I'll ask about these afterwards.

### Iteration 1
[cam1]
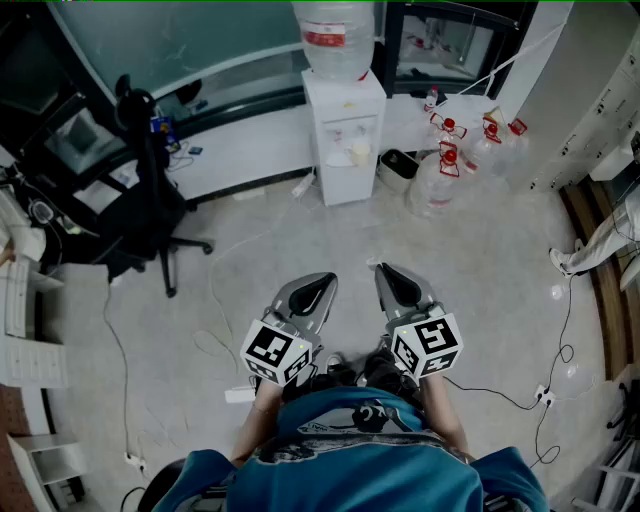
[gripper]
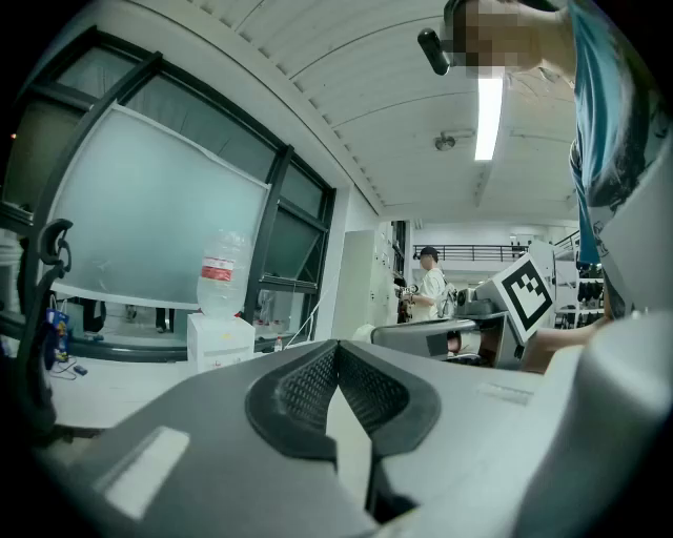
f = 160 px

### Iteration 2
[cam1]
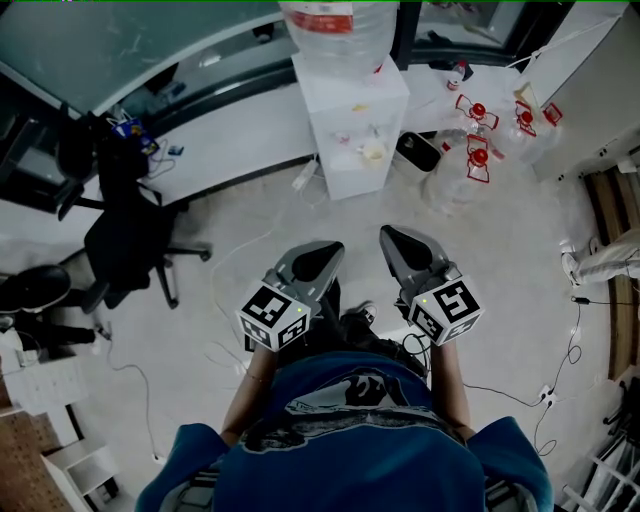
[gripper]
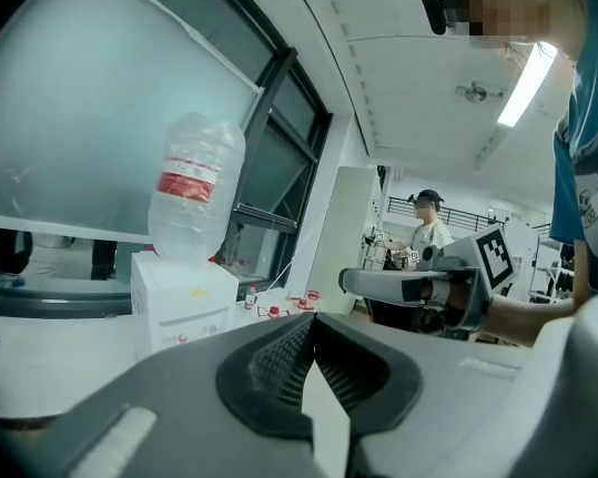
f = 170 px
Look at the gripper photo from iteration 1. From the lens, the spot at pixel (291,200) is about 5.8 feet away.
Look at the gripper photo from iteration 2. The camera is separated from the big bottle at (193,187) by 1.3 feet.
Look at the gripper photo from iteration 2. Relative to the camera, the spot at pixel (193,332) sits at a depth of 1.4 feet.
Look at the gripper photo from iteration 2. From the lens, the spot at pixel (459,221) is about 16.2 feet away.
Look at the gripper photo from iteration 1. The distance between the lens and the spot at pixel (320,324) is 6.2 feet.
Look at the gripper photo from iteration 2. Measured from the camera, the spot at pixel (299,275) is 5.7 feet away.
